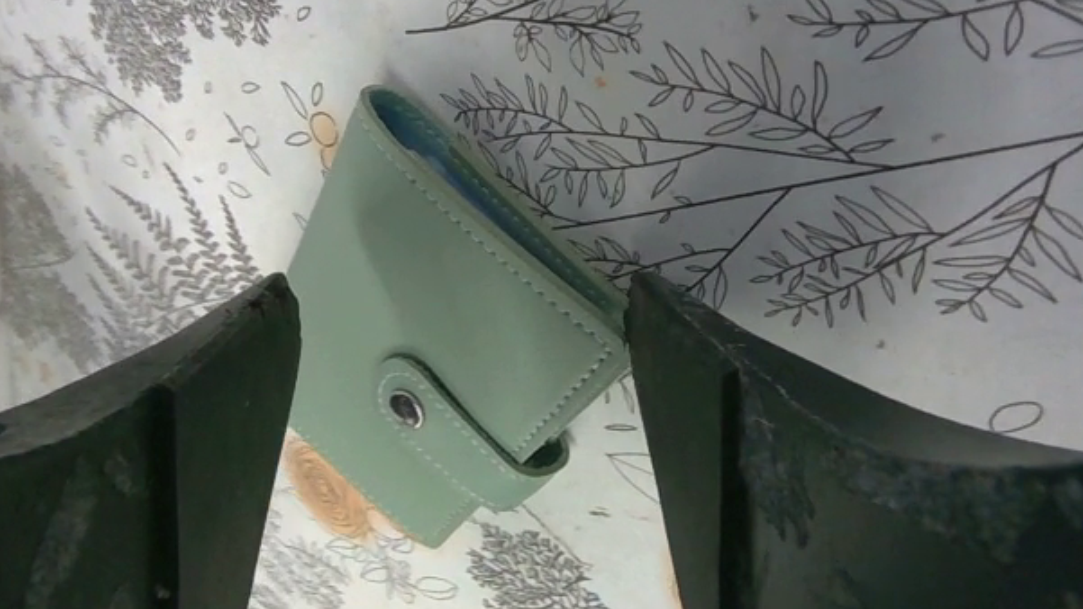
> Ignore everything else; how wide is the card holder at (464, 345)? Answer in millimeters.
79 mm
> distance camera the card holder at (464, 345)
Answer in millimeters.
161 mm
